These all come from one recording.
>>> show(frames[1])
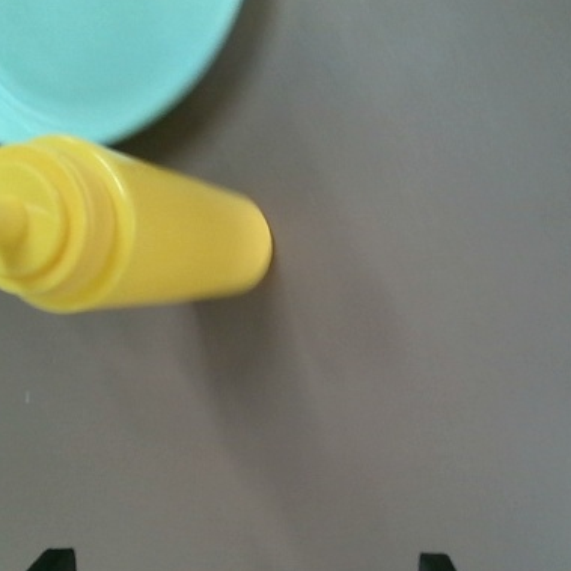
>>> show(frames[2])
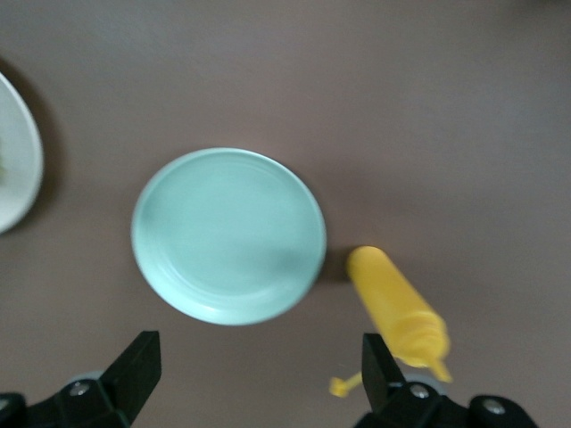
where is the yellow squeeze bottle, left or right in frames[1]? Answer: Left.
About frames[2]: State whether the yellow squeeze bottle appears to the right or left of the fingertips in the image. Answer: Right.
